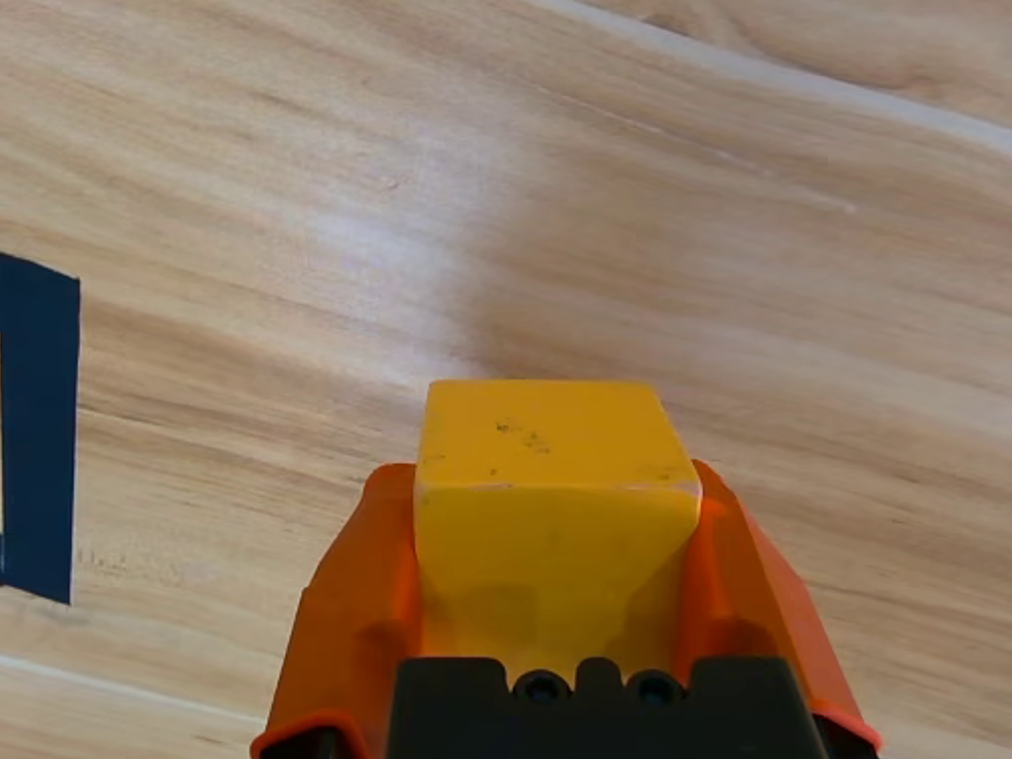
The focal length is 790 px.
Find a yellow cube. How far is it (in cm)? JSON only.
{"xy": [555, 486], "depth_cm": 11.5}
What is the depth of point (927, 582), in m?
0.212
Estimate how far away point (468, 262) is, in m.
0.180
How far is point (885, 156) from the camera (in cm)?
16.5
